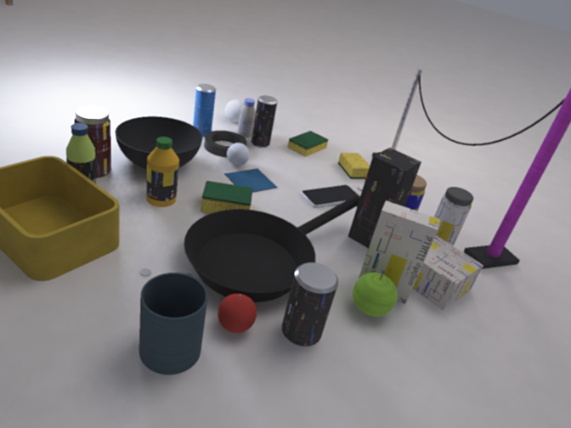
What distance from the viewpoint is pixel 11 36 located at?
1710 millimetres

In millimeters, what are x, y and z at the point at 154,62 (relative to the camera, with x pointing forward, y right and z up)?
(1744, -483, 557)

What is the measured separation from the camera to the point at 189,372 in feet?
2.237

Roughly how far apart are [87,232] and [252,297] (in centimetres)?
29.5

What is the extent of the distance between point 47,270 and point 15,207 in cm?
22.2

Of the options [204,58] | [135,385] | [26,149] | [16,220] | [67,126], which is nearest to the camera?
[135,385]

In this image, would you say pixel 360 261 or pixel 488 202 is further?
pixel 488 202

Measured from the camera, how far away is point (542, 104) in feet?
7.160

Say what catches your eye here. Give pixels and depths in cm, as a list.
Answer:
- phone [328, 195]: 114.8 cm
- mug [172, 335]: 62.9 cm
- ball [234, 109]: 137.9 cm
- can [204, 108]: 125.8 cm

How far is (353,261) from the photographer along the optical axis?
0.964 meters

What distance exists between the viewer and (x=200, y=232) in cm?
90.8

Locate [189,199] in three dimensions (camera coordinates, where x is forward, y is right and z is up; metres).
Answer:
(1.041, -0.208, 0.030)

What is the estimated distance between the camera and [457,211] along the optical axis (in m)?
0.981

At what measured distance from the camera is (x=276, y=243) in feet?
3.157

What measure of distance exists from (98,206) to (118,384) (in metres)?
0.355

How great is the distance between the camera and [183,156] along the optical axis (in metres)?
1.067

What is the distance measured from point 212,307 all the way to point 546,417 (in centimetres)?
53.4
